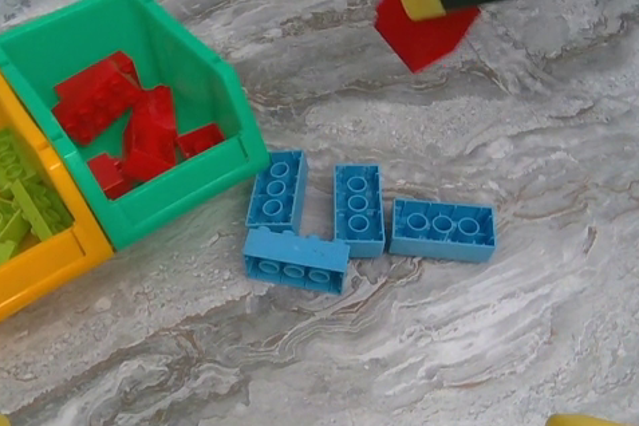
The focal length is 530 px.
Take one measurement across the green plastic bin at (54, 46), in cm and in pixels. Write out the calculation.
True span ≈ 12.1 cm
Edge pixels: (56, 150), (210, 50)
Span in pixels = √((210 − 56)² + (150 − 50)²) = 184 px
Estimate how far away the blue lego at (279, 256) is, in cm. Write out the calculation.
True span ≈ 6.3 cm
Edge pixels: (243, 250), (346, 269)
Span in pixels = √((346 − 243)² + (269 − 250)²) = 105 px
Distance = focal length × true span ÷ span in pixels = 530 × 6.3 ÷ 105 = 31.8 cm
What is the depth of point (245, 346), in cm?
32.2
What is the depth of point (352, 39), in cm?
46.9
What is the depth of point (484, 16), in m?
0.477
